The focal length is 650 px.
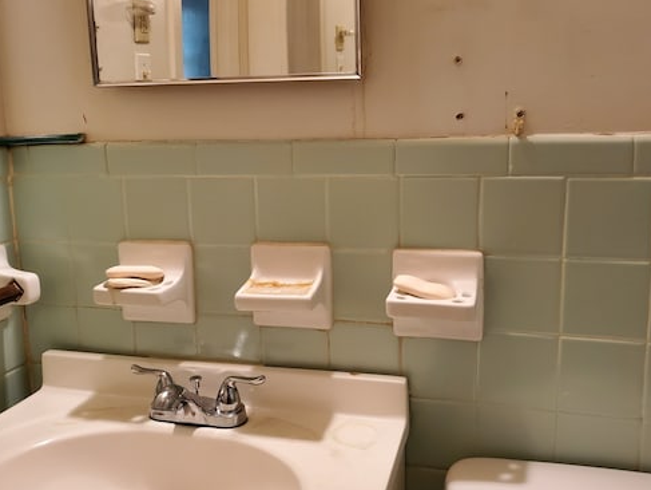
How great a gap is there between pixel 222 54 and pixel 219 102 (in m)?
0.07

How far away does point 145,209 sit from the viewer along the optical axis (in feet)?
3.45

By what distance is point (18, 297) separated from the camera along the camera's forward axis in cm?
106

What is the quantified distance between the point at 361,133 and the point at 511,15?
257 mm

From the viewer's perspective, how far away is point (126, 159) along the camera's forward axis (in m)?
1.04

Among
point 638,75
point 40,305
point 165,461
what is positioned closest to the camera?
point 638,75

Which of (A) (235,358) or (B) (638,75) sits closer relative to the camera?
(B) (638,75)

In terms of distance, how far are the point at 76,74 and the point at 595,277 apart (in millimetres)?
854

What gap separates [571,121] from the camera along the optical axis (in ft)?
2.82

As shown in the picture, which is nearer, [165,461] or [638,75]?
[638,75]

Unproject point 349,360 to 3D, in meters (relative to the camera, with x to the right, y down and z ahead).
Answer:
(0.04, 0.18, 1.01)

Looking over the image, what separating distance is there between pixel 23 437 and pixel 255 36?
2.23 ft

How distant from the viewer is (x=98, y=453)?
987mm

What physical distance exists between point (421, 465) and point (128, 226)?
602 mm

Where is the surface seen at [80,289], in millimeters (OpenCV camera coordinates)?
(-418, 76, 1114)

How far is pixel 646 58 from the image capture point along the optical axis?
2.69ft

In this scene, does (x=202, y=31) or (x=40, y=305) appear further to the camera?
(x=40, y=305)

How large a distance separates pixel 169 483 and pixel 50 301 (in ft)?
1.29

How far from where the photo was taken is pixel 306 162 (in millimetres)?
963

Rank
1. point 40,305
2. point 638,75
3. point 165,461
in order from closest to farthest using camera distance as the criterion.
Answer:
point 638,75 → point 165,461 → point 40,305

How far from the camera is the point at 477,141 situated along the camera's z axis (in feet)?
2.91

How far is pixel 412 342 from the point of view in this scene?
0.97 m

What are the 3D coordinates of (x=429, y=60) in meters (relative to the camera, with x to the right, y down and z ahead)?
(0.15, -0.26, 0.90)
